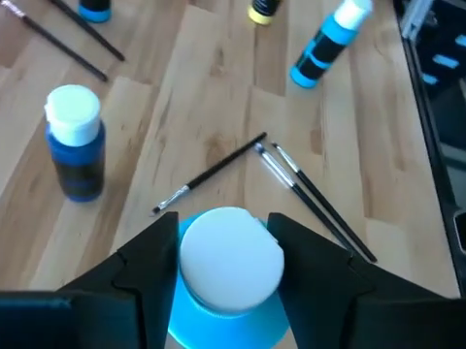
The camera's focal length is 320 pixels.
1. How much approach distance remains between the fingertips and the tiny blue bottle at (76, 127)? No need to be exact.
Approx. 6 centimetres.
2. Compute the lateral displacement of the tiny blue bottle at (76, 127) from the center of the fingertips. No need to be exact.
7 centimetres left.
